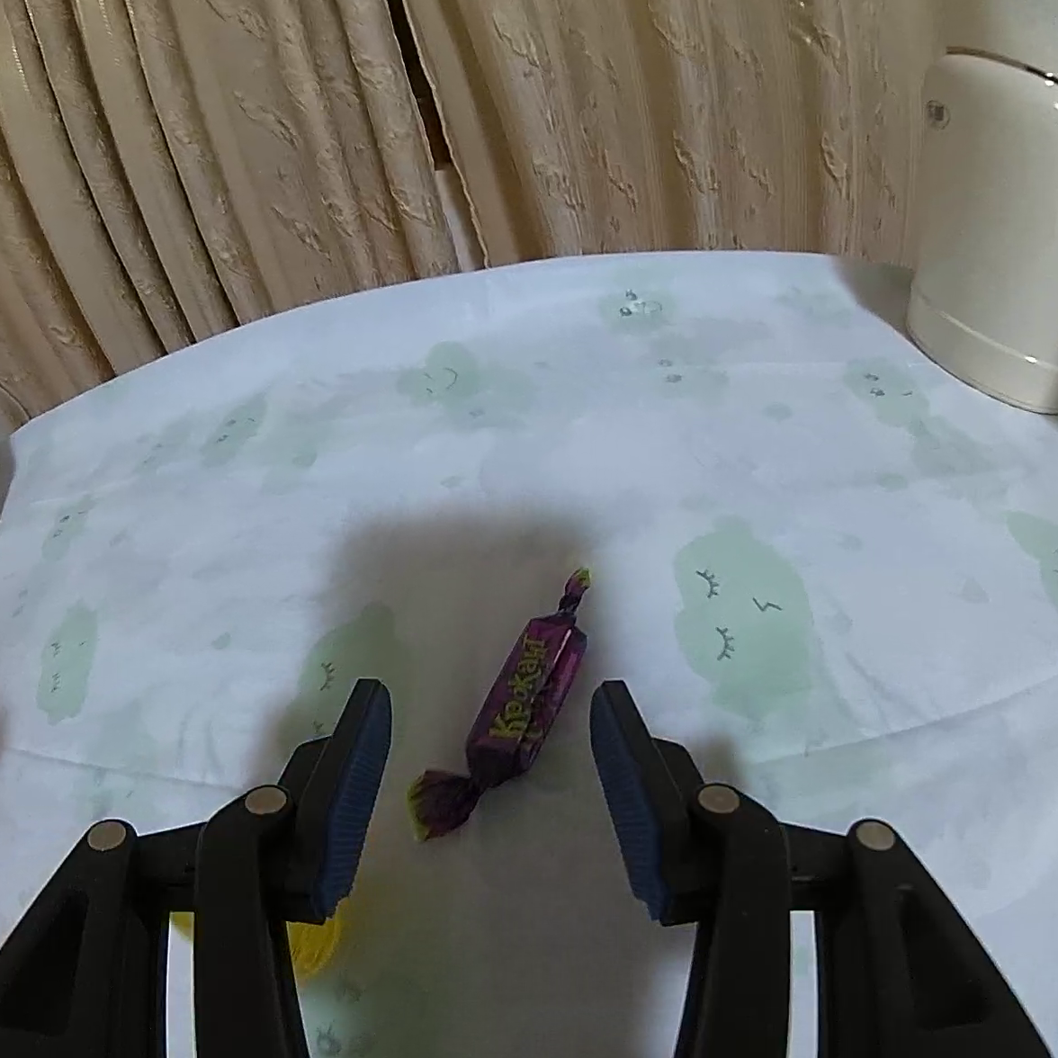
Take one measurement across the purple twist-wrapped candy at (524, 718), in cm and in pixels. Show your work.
Real span: about 1.9 cm
Endpoints: (487, 692), (547, 735)
Span in the image = sqrt((547 - 487)^2 + (735 - 692)^2) = 74 px
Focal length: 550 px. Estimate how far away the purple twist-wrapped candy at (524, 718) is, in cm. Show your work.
Depth = focal length * real span / span in the image = 550 * 1.9 / 74 = 14.1 cm
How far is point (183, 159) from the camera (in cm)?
50.8
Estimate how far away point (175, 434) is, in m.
0.31
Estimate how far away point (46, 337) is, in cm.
72.1
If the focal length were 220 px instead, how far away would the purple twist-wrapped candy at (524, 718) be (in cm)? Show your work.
Depth = focal length * real span / span in the image = 220 * 1.9 / 74 = 5.6 cm
